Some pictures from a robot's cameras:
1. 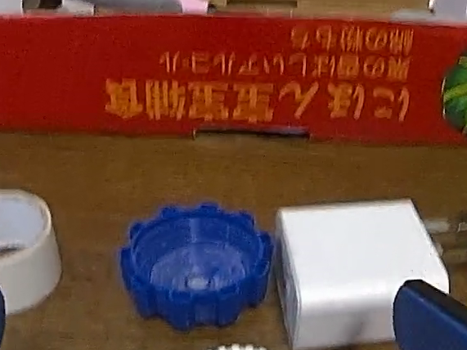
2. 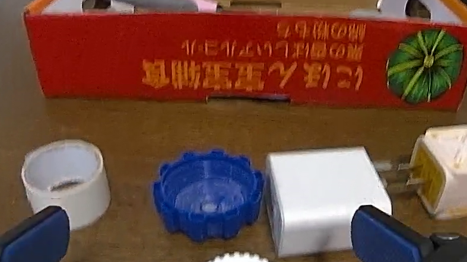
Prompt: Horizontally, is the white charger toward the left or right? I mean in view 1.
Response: right

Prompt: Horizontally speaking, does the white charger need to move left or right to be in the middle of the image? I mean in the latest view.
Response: left

